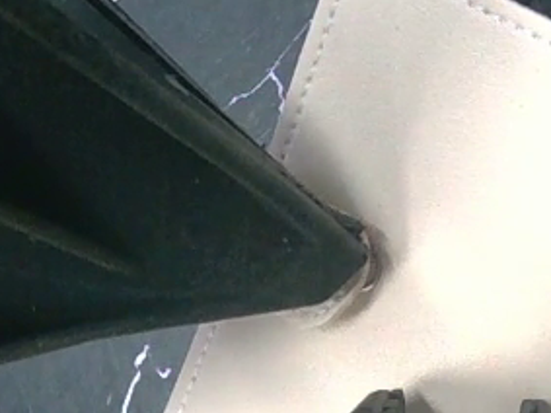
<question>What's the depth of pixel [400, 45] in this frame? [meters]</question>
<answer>0.153</answer>
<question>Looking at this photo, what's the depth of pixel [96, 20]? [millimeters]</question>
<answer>104</answer>
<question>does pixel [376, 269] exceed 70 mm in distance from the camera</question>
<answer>yes</answer>
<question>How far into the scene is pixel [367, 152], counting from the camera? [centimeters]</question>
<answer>15.6</answer>
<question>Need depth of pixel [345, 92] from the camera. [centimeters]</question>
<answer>15.9</answer>
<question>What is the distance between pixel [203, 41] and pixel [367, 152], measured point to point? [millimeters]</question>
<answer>62</answer>
